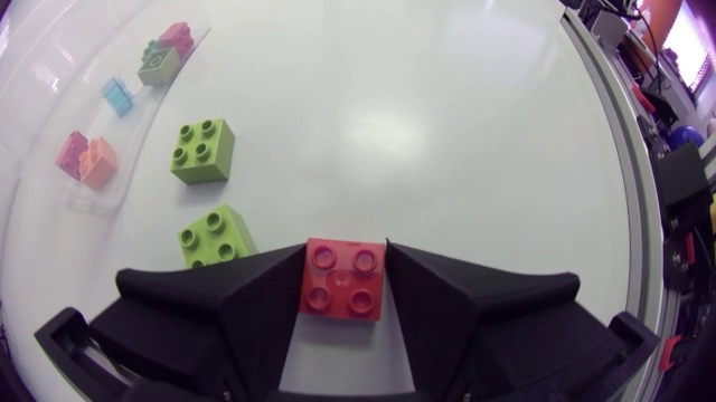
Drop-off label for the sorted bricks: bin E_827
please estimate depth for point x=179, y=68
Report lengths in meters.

0.188 meters

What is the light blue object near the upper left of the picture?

It is a light blue toy building brick in a clear plastic container.

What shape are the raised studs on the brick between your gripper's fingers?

Round, like short cylinders

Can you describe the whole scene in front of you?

My black gripper is holding a red toy brick above a smooth white table. Two lime green bricks sit on the table to the left, and a clear plastic container beyond them holds more bricks in several colors. Some dark equipment and clutter can be seen past the table's edge on the right.

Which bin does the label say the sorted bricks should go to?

The label says the sorted bricks should go to bin E_827.

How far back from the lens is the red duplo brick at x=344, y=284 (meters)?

0.093 meters

